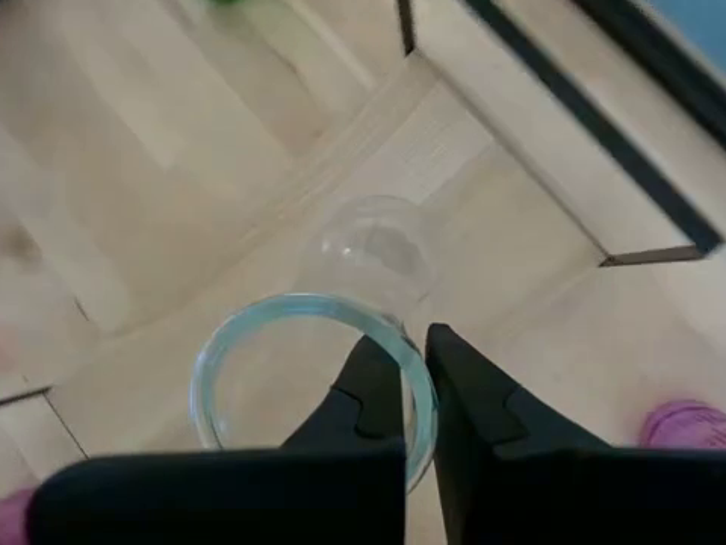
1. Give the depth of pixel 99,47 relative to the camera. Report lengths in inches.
The range from the camera to pixel 99,47 is 17.4 in.
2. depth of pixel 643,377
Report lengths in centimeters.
The distance from the camera to pixel 643,377 is 36.4 cm.
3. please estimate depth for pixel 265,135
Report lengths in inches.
Relative to the camera, pixel 265,135 sits at a depth of 16.3 in.
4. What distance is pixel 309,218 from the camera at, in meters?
The estimated depth of pixel 309,218 from the camera is 0.363 m.
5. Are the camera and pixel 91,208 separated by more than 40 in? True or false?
False
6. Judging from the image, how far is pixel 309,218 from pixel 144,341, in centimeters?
Going straight from pixel 309,218 to pixel 144,341 covers 16.5 cm.
